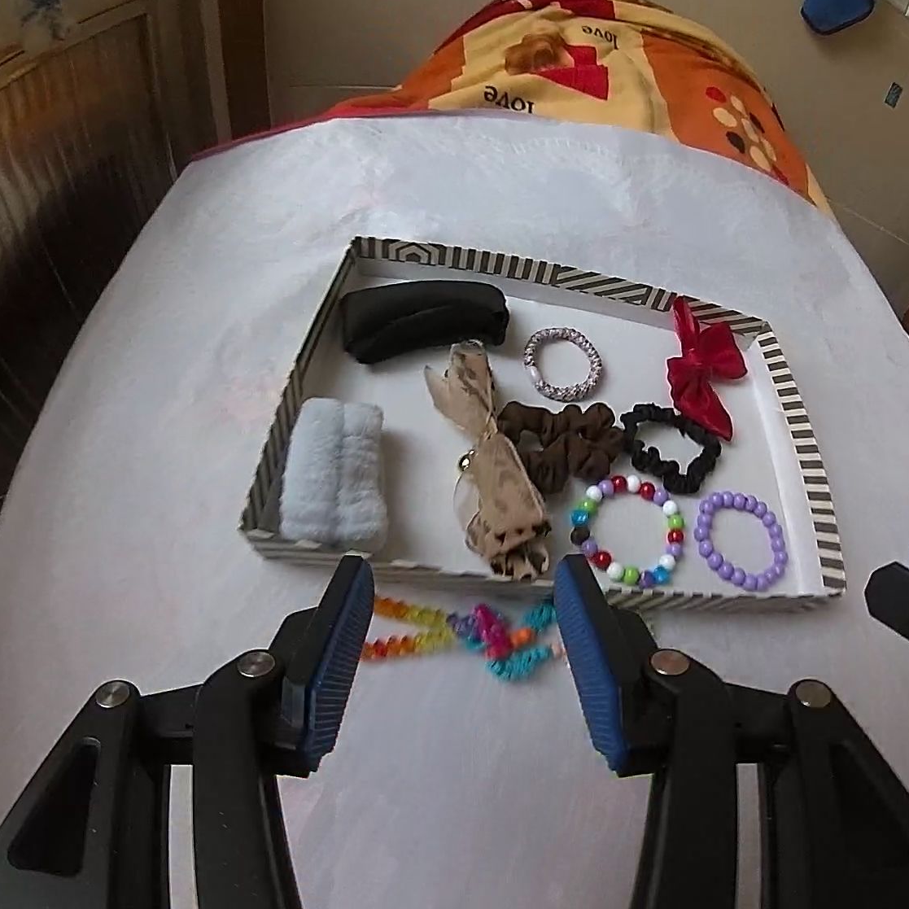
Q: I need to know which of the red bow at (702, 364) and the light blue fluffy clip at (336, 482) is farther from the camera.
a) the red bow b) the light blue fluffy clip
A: a
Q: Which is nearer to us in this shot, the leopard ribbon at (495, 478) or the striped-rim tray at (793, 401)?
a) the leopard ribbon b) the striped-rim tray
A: a
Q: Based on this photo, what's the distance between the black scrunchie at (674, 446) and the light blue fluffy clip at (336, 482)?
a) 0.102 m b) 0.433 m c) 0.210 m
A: c
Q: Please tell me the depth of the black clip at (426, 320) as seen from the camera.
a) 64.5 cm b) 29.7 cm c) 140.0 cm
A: b
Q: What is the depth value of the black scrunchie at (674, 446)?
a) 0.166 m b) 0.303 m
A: b
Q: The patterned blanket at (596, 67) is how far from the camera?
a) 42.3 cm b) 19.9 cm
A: a
